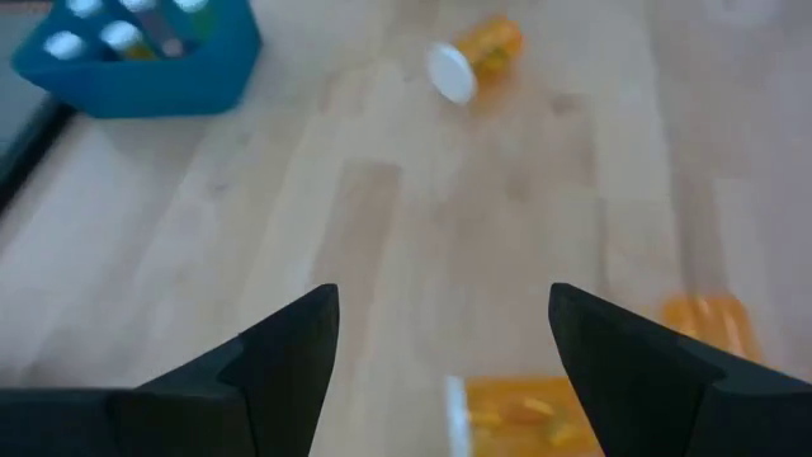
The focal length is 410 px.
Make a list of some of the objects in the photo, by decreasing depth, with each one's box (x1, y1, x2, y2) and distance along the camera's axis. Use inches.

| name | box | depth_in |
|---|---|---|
| small bottle | [121, 0, 185, 58] | 16.4 |
| orange plastic object | [122, 43, 157, 60] | 14.2 |
| small bottle | [43, 30, 86, 61] | 13.8 |
| small bottle | [100, 20, 157, 60] | 13.7 |
| blue plastic bin | [13, 0, 261, 118] | 13.4 |
| orange plastic object | [454, 17, 523, 84] | 12.4 |
| small bottle | [426, 17, 523, 104] | 12.4 |
| orange plastic object | [448, 377, 600, 457] | 8.6 |
| orange plastic object | [661, 296, 763, 363] | 7.8 |

